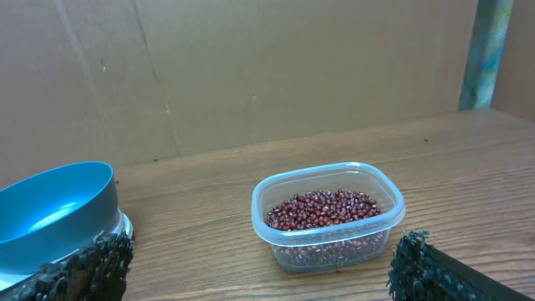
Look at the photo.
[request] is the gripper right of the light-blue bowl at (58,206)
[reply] yes
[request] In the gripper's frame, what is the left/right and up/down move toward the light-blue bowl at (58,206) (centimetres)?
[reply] 30.8 to the left; 17.1 down
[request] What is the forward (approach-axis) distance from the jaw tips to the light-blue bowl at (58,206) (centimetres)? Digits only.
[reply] 25.4
